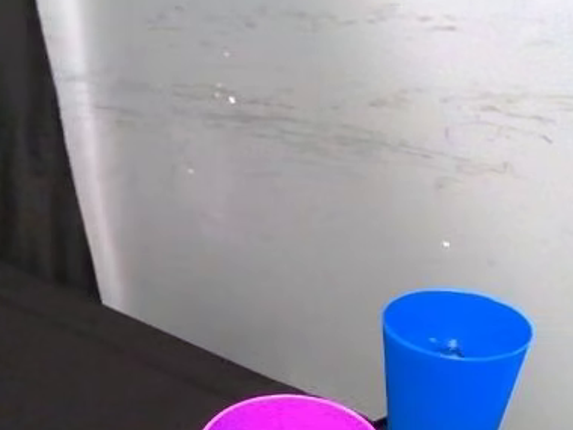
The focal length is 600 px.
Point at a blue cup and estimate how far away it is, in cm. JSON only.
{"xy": [456, 344], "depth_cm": 29.2}
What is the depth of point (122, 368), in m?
0.544
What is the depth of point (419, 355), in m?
0.238
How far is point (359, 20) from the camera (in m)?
0.661
